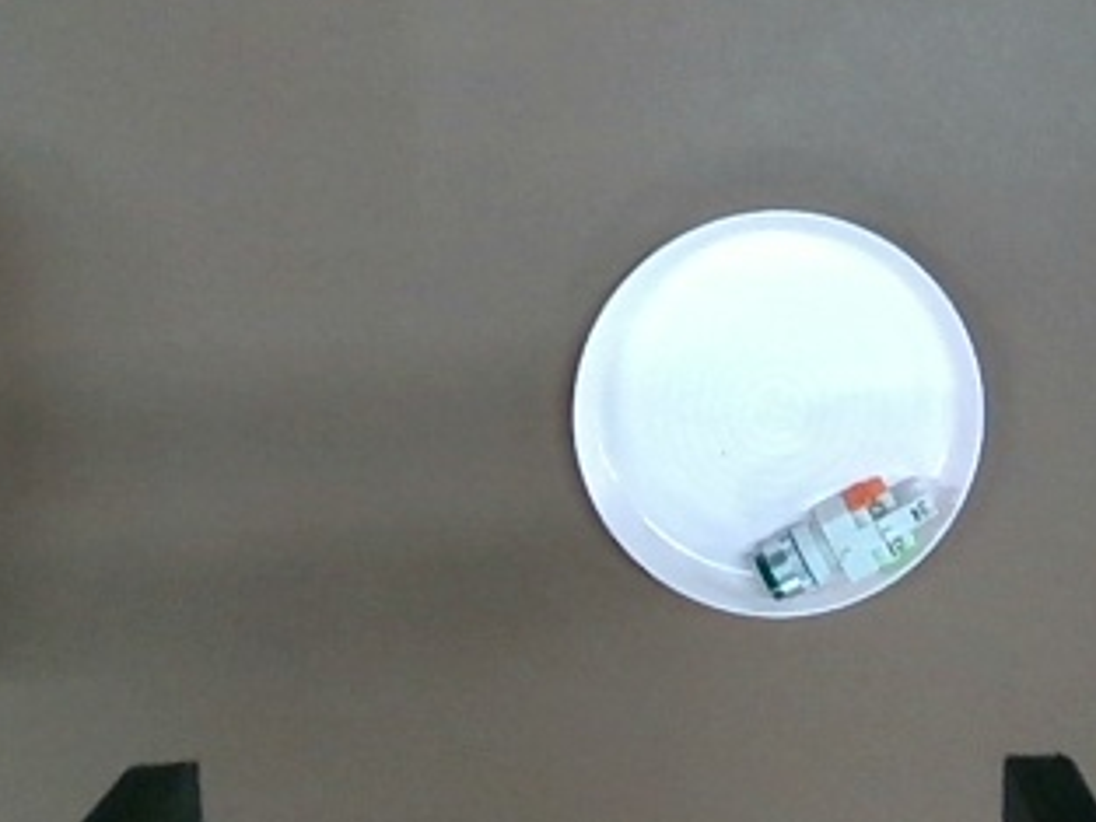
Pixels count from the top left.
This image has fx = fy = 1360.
Q1. With the gripper opened to 5 in, will the plate at 775,365 fit between the fingers?
A1. No.

